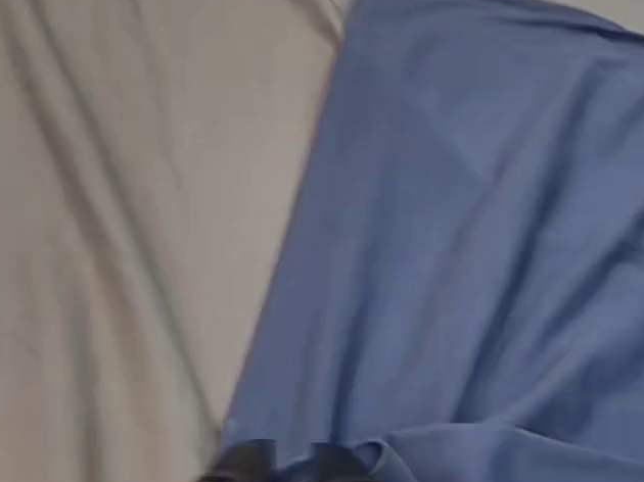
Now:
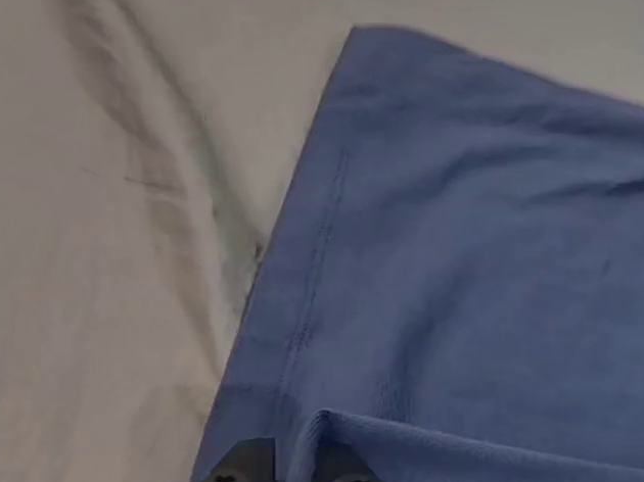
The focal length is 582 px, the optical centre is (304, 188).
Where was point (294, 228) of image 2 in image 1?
[358, 10]
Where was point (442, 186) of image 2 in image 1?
[425, 6]
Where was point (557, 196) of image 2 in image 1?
[484, 15]
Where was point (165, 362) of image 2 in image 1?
[309, 42]
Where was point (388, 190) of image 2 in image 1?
[400, 3]
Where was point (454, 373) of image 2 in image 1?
[438, 55]
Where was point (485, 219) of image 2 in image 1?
[447, 17]
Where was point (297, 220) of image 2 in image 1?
[359, 8]
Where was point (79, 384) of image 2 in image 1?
[270, 45]
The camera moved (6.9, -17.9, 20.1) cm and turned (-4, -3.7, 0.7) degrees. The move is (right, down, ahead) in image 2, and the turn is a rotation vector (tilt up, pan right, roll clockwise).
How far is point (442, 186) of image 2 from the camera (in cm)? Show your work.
Same point in image 1: (425, 6)
Lens distortion: too large to triangulate
Estimated depth ≈ 22.8 cm
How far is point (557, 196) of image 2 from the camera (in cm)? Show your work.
Same point in image 1: (484, 15)
Lens distortion: too large to triangulate
Estimated depth ≈ 22.8 cm
